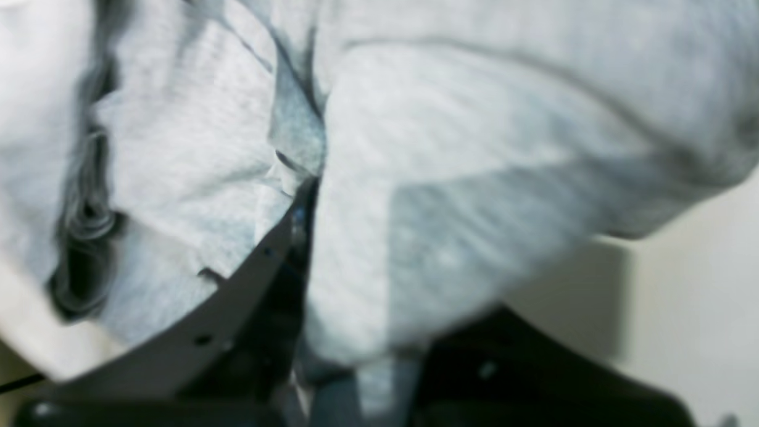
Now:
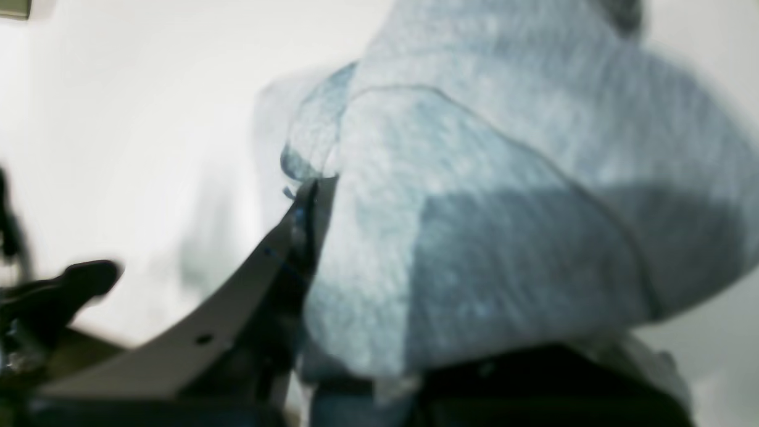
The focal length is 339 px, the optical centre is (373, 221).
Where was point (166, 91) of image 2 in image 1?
out of view
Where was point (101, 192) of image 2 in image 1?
out of view
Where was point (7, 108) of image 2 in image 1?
out of view
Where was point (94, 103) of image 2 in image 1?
out of view
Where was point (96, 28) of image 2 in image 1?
out of view
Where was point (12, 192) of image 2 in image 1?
out of view
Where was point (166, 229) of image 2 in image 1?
out of view
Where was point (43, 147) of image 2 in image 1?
out of view
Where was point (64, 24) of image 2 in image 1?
out of view
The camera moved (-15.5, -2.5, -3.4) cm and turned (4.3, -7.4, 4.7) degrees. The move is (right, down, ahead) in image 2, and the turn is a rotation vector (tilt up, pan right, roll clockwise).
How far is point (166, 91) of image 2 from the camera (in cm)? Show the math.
Same point in image 1: out of view, so can't triangulate
Depth by eye ~ 28.3 cm
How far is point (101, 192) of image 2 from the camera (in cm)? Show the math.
Same point in image 1: out of view, so can't triangulate
Depth by eye ~ 34.9 cm
